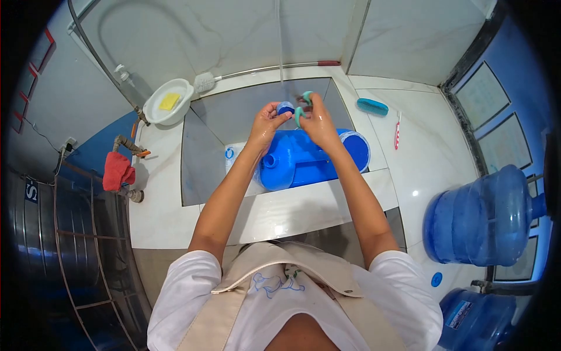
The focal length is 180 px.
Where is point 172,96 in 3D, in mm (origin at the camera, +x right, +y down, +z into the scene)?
(-430, -299, 542)

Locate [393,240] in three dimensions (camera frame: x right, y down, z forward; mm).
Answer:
(209, 125, 284)

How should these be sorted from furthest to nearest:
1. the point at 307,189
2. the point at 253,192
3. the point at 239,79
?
the point at 253,192 > the point at 239,79 > the point at 307,189

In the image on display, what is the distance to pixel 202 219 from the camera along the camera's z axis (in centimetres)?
31.9

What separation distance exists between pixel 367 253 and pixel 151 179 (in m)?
0.669

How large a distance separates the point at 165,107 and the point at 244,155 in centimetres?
46.5

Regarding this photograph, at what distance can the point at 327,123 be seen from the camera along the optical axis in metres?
0.331

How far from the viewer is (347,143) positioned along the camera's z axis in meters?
0.469

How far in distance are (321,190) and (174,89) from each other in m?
0.648

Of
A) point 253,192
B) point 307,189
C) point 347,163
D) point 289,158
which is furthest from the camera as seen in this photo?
point 253,192

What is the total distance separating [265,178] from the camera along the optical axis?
45.9 cm

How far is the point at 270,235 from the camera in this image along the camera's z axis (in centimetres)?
45.8

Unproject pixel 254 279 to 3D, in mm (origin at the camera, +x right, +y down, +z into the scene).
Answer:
(-44, 152, 228)

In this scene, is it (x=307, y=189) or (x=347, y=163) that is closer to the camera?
(x=347, y=163)

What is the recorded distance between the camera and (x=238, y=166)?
13.81 inches

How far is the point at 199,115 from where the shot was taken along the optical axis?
2.347ft

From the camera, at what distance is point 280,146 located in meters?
0.434

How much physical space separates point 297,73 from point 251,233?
0.590 metres

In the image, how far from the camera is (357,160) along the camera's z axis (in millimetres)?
483

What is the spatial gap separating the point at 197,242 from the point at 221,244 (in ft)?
0.161

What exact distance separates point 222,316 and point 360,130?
0.609 meters

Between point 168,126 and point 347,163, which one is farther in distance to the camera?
point 168,126

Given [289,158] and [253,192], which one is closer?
[289,158]
